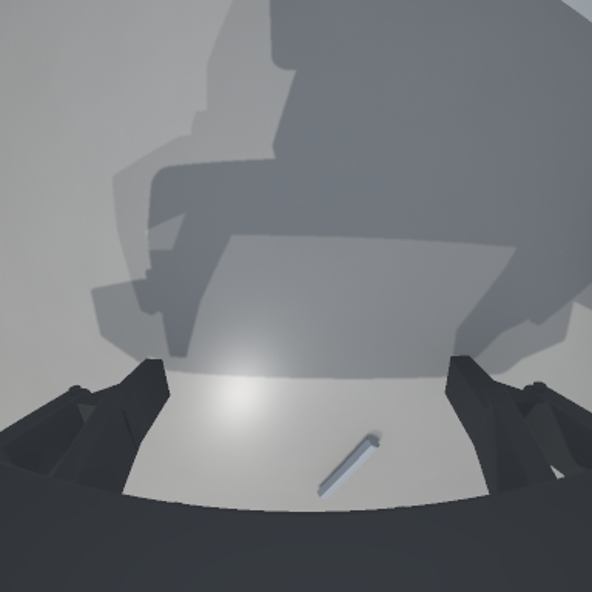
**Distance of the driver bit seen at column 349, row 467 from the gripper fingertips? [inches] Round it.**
2 inches.

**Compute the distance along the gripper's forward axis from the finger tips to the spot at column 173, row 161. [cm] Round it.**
1 centimeter.

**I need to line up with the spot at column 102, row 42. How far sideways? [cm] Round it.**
8 centimeters to the left.

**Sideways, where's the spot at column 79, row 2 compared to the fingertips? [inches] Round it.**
4 inches to the left.

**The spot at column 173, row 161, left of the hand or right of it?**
Left.

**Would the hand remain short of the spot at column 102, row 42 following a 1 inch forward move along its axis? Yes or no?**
No.

